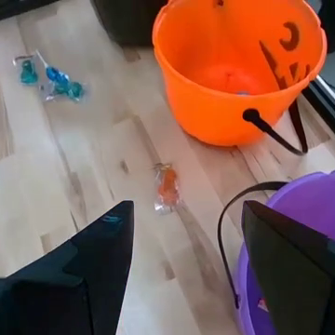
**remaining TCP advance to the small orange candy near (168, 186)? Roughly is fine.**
26 centimeters

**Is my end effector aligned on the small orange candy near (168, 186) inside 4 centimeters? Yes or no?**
no

